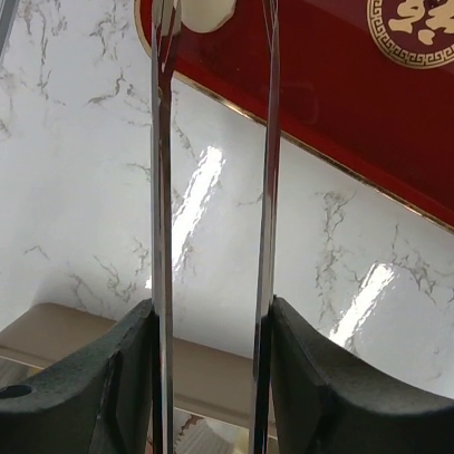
From this camera angle, which side of the cream-white chocolate at pixel (208, 2) should you avoid searching to find the gold emblem at pixel (431, 21): left or right? Answer: left
To set a cup at the far right of the pair in the image, next to which object should it go, the gold emblem at pixel (431, 21) or the cream-white chocolate at pixel (208, 2)? Answer: the gold emblem
